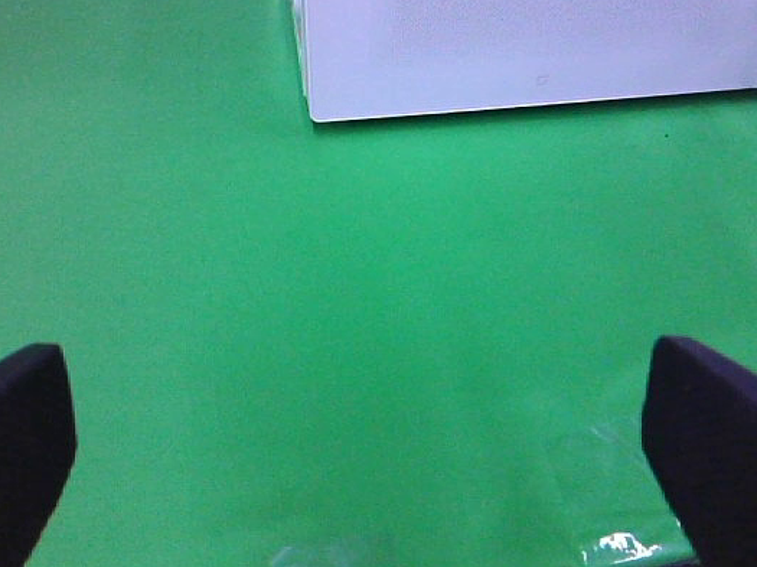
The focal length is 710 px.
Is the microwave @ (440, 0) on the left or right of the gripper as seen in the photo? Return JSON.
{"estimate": "right"}
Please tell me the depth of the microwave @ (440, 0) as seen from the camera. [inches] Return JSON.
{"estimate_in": 18.6}
